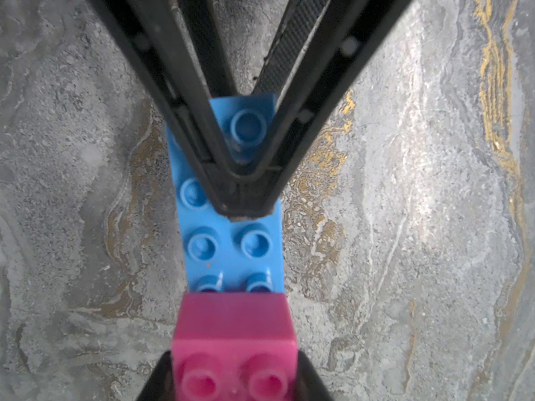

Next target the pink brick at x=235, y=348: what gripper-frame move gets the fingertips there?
It needs 0.1 cm left, 2.1 cm up and 1.0 cm back.
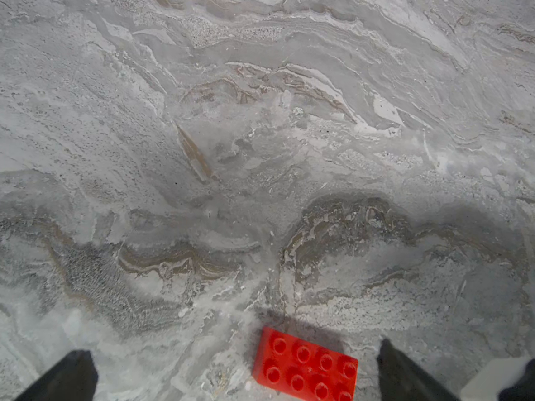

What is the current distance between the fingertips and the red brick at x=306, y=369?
It measures 12.5 cm.
